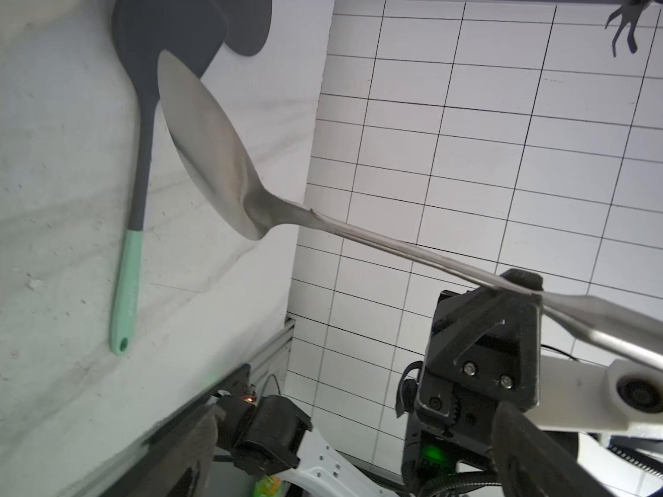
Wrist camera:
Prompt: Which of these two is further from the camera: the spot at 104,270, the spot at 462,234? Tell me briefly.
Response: The spot at 462,234 is further away.

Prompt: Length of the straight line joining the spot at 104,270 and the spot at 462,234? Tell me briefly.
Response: That's roughly 592 mm.

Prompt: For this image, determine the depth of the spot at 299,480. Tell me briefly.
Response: Roughly 401 mm from the viewpoint.

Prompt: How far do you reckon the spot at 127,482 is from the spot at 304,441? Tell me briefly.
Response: It comes to 405 mm.

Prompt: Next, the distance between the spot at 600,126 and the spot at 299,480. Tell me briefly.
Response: Around 760 mm, point to point.

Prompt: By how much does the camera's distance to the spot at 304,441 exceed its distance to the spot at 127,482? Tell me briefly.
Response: My estimate is 347 mm.

